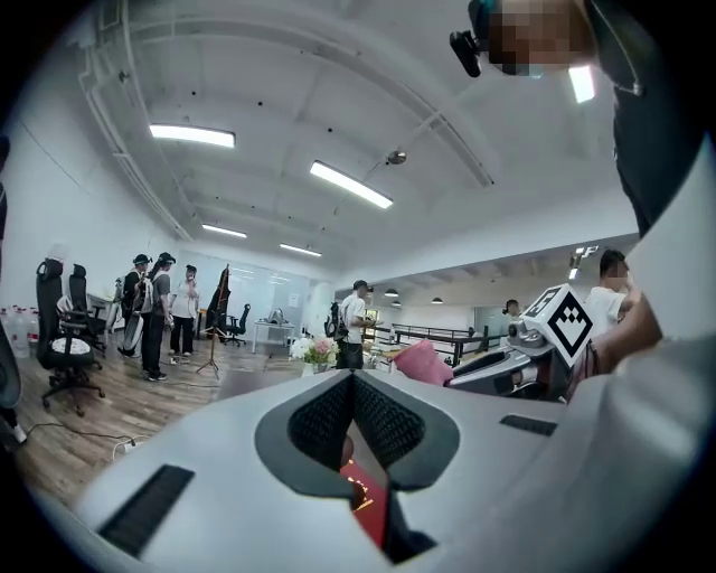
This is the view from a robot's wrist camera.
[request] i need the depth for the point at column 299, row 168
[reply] 2.55 metres
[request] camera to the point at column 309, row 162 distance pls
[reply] 2.42 metres
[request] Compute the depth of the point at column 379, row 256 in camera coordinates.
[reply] 4.12 metres
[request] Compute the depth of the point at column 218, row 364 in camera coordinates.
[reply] 2.28 metres
